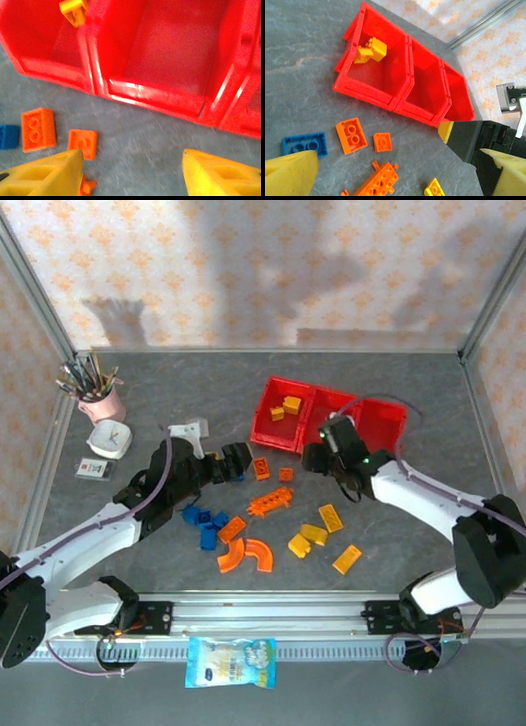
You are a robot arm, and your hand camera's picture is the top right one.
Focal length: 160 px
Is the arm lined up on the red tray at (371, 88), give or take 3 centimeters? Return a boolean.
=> false
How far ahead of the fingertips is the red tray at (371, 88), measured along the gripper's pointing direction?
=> 18.6 centimeters
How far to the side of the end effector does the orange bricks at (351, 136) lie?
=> left 6.9 centimeters
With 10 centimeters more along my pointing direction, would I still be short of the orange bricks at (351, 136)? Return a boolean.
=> true
